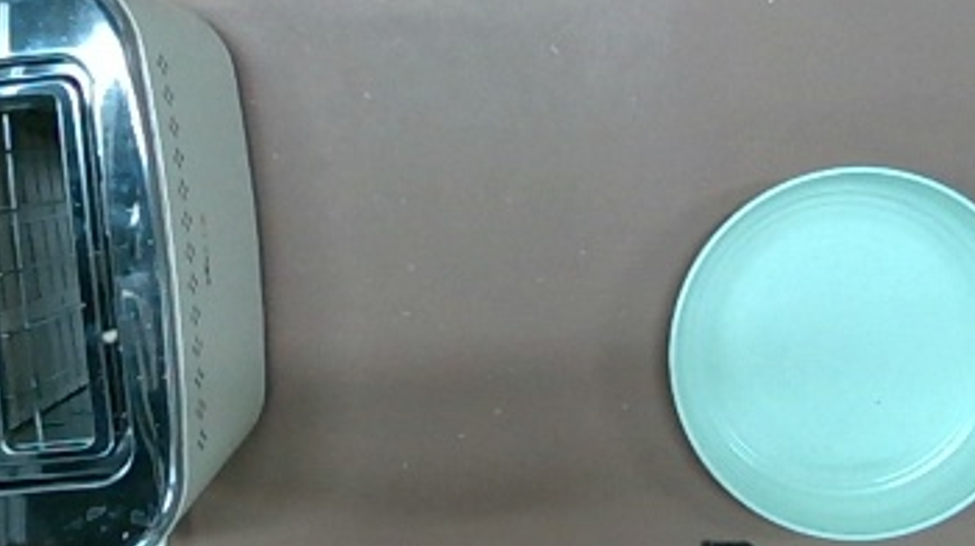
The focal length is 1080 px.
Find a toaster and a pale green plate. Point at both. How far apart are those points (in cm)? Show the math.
Toaster: pixel (179, 243), depth ≈ 43.5 cm
Pale green plate: pixel (859, 355), depth ≈ 58.4 cm
Gap in the image plane ≈ 33.9 cm
Depth gap = 58.4 - 43.5 = 14.9 cm
Straight-line distance = √(gap in the image plane² + depth gap²) = √(33.9² + 14.9²) = 37.0 cm
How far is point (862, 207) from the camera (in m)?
0.58
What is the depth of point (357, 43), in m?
0.59
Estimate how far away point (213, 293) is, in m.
0.48
